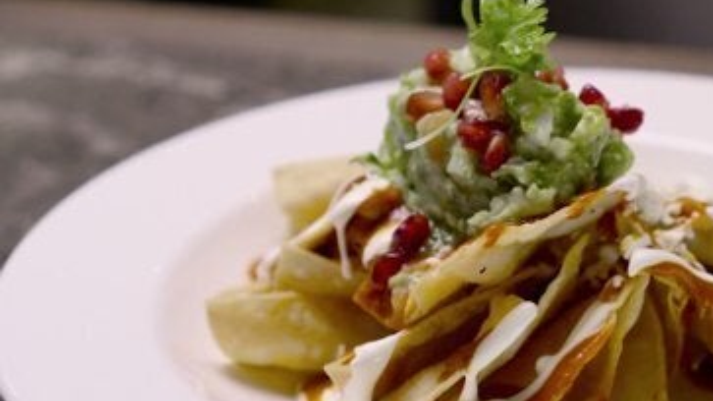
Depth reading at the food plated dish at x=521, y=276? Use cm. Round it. 50 cm
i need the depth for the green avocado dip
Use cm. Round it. 49 cm
